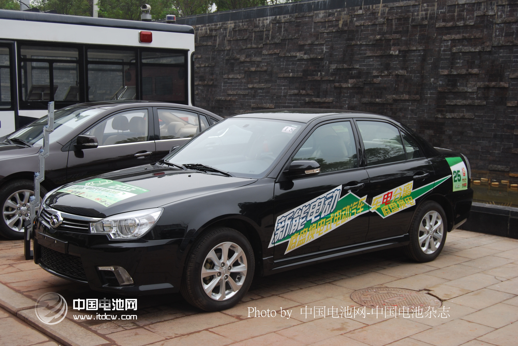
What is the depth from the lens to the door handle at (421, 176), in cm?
637.7
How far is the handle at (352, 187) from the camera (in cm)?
572.7
